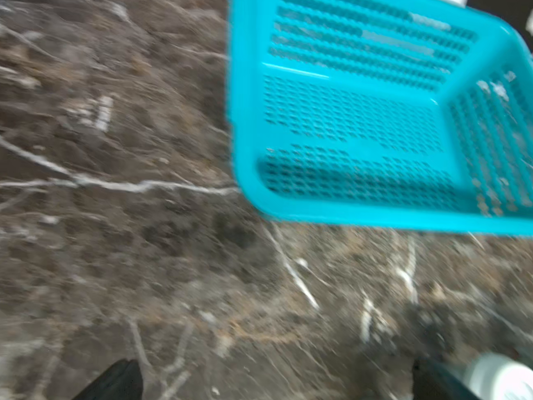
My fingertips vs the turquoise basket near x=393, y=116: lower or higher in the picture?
Lower.
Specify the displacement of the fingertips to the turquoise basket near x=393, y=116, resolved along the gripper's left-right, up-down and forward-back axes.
Right 16.2 centimetres, up 2.9 centimetres and forward 33.3 centimetres.
